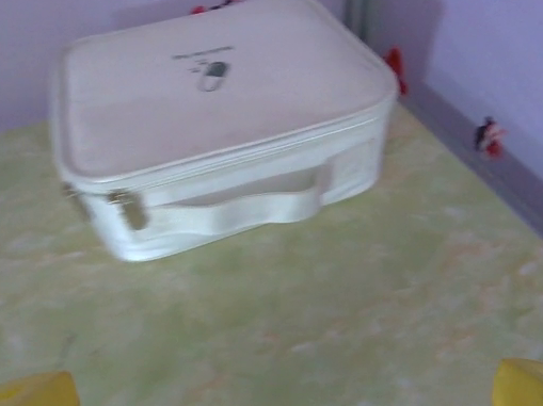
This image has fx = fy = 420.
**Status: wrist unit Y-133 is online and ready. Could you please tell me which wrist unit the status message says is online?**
Unit Y-133

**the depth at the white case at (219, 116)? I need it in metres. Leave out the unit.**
0.303

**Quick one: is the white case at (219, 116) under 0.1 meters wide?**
nope

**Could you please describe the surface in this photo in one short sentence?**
It is a pale green surface with a mottled, marble-like pattern.

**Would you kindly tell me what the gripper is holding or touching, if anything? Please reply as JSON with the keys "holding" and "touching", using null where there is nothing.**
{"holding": null, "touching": null}

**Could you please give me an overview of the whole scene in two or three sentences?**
A white zippered case with a carry handle on its front sits on a mottled pale green surface, close to pale purple walls. Some small red and dark decorations can be seen along the walls. Two yellow tips show at the bottom corners of the view.

